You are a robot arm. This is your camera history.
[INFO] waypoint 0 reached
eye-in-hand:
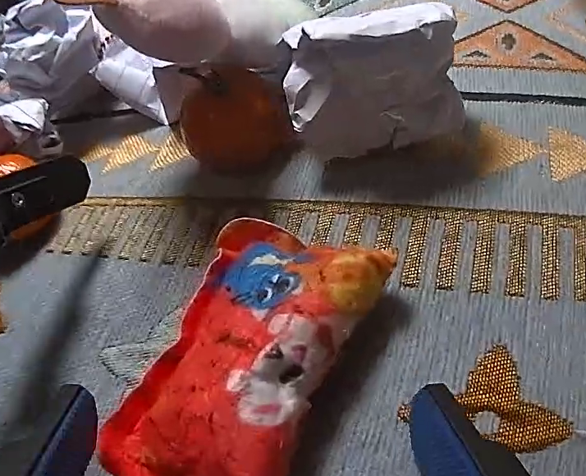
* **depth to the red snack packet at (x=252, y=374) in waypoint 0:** 114 mm
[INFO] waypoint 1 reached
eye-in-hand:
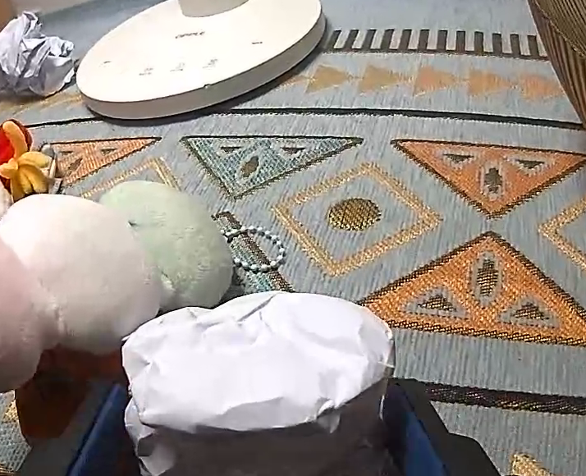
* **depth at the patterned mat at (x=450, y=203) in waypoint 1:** 179 mm
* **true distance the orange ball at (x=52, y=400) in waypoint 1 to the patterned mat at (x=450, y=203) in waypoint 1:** 146 mm
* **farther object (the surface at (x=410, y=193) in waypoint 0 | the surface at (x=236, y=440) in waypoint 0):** the surface at (x=410, y=193) in waypoint 0
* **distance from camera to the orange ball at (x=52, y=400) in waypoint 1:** 116 mm
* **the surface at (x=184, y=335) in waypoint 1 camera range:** 102 mm
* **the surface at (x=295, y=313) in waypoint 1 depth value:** 105 mm
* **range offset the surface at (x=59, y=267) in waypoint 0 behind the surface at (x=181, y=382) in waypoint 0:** 71 mm
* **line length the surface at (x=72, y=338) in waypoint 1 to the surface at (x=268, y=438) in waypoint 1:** 54 mm
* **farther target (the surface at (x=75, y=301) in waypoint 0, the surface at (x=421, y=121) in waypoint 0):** the surface at (x=75, y=301) in waypoint 0
